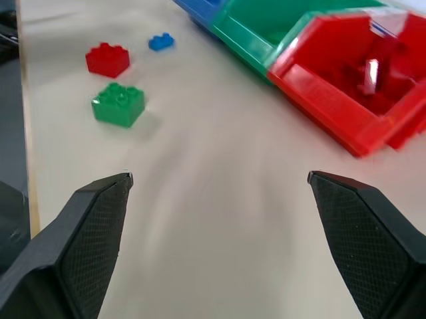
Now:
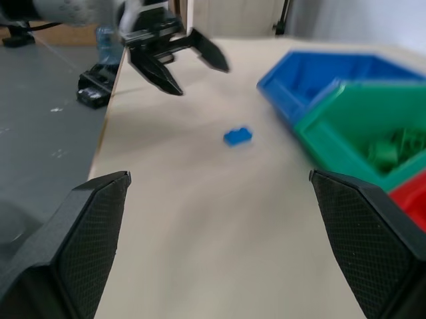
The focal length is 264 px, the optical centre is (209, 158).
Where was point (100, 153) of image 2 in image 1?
[27, 69]
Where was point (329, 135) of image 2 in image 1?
[238, 24]
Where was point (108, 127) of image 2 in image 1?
[27, 47]
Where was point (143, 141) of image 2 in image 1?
[70, 56]
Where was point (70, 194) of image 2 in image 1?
on the gripper
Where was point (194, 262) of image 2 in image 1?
[144, 130]
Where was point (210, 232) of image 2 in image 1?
[153, 110]
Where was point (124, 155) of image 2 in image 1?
[54, 68]
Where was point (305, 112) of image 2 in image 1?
[217, 10]
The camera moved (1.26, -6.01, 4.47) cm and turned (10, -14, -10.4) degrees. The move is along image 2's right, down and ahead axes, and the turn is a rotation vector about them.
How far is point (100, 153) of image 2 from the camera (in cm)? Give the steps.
Same point in image 1: (27, 69)
Lens distortion: small
Corrected for the turn = (27, 69) rotated by (-10, 14, 10.4) degrees = (127, 104)
Shift in y = 104 - 153 = -49 px
Pixels from centre = 104 - 158 = -54 px
Depth = (focal length · move down - pixels from centre · move ahead) / shift = (264 · (-6.01) - (-54) · 4.47) / (-49) = (-1586.64 - (-241.38)) / (-49) = -1345.26 / (-49) = 27.5 cm
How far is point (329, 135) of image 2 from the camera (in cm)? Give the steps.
Same point in image 1: (238, 24)
Lens distortion: small
Corrected for the turn = (238, 24) rotated by (-10, 14, 10.4) degrees = (322, 84)
Shift in y = 84 - 135 = -51 px
Pixels from centre = 84 - 158 = -74 px
Depth = (focal length · move down - pixels from centre · move ahead) / shift = (264 · (-6.01) - (-74) · 4.47) / (-51) = (-1586.64 - (-330.78)) / (-51) = -1255.86 / (-51) = 24.6 cm
